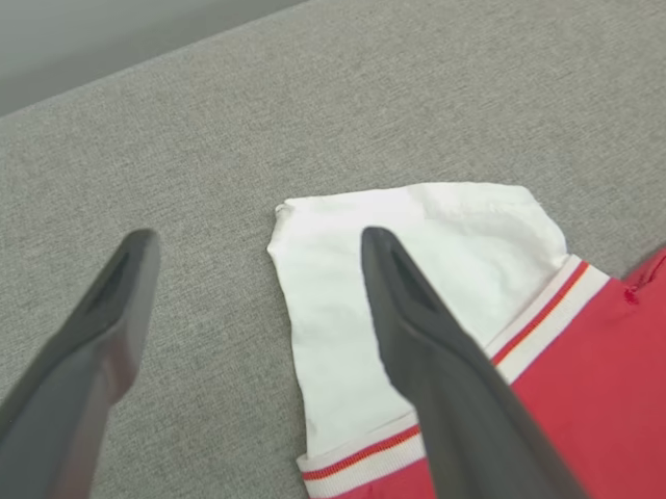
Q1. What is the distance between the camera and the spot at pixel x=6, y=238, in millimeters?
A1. Depth: 226 millimeters.

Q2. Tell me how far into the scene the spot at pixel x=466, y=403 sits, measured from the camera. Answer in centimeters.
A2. Around 7.6 centimeters.

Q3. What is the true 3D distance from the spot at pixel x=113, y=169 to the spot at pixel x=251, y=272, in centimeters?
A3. Roughly 9.3 centimeters in a straight line.

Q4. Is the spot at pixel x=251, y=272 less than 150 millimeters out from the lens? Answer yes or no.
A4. No

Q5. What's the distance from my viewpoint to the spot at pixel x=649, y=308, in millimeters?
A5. Maybe 268 millimeters.

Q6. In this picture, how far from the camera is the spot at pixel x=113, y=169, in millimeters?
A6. 250 millimeters from the camera.

